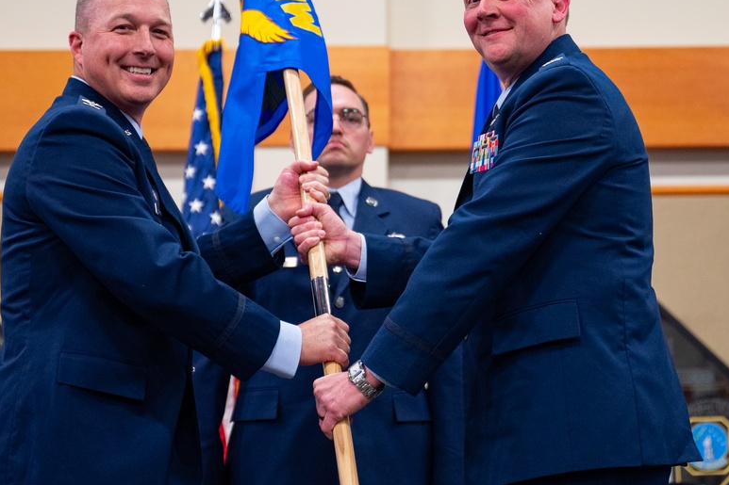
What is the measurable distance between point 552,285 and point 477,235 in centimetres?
18

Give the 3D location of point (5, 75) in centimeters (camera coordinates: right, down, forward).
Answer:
(-176, -82, 465)

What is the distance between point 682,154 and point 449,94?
3.91 feet

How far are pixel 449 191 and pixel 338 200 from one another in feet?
5.73

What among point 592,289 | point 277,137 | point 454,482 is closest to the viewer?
point 592,289

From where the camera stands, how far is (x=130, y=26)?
2.30 meters

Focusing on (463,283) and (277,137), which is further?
(277,137)

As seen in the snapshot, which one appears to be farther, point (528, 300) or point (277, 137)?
point (277, 137)

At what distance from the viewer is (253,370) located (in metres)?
2.19

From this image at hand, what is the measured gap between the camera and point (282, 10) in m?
2.86

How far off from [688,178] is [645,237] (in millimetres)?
2958

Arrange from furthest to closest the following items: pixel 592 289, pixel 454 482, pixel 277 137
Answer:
pixel 277 137 → pixel 454 482 → pixel 592 289

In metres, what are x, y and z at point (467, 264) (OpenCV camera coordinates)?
(0.21, 0.04, 2.01)

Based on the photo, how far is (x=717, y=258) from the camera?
4690 mm

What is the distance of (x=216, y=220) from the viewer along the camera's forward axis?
13.0 feet

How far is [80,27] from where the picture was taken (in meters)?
2.32

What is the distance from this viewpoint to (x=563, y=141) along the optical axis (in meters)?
1.99

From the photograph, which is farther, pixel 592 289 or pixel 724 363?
pixel 724 363

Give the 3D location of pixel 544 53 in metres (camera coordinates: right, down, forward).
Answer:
(0.42, -0.44, 2.25)

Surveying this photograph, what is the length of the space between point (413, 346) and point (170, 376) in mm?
530

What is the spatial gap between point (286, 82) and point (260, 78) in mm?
101

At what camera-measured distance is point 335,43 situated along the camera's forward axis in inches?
181

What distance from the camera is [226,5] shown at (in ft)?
15.3
